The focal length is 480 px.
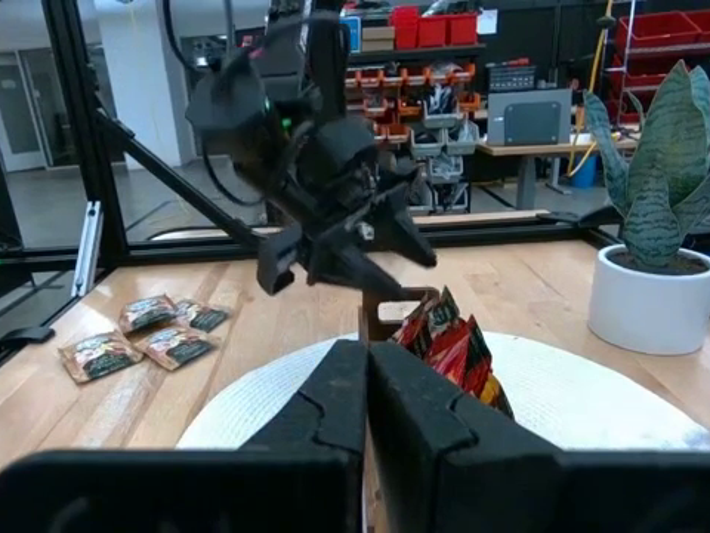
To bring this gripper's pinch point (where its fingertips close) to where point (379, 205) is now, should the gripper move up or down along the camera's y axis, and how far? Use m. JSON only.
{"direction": "up", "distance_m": 0.073}

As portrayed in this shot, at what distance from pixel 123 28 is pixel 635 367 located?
5132 millimetres

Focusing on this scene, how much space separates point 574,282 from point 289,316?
0.346 metres

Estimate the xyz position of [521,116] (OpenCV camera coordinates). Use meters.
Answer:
(0.761, -0.693, 2.287)

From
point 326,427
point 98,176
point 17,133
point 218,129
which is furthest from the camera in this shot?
point 17,133

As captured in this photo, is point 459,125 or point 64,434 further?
point 459,125

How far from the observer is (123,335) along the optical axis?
522 millimetres

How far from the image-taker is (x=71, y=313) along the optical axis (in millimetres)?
583

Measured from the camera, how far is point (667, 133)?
0.409 metres

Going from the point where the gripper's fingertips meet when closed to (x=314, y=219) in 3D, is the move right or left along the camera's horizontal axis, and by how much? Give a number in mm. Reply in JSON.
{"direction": "left", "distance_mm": 36}

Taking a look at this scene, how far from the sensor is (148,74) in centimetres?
444.2

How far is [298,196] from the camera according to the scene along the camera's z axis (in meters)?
0.405

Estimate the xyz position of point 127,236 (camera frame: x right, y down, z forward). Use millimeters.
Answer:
(-390, -52, 795)

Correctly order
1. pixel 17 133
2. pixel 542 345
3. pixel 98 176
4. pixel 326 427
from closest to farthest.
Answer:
pixel 326 427 < pixel 542 345 < pixel 98 176 < pixel 17 133

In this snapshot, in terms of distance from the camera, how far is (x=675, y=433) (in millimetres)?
349

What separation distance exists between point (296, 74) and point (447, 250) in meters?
0.369

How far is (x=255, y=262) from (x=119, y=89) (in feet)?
15.284

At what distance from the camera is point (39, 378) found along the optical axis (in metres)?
0.444

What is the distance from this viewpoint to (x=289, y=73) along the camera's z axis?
0.454m

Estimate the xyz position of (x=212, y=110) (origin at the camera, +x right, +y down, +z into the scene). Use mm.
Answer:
(-109, -119, 358)

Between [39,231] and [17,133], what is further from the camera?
[17,133]

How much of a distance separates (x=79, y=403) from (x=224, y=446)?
6.27 inches

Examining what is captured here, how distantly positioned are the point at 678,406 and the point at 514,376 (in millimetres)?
116

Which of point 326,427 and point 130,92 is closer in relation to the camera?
point 326,427

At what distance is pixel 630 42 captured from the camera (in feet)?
10.763

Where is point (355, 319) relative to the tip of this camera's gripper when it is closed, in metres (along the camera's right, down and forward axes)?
(-0.002, 0.039, 0.426)

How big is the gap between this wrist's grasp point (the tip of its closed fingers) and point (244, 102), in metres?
0.299
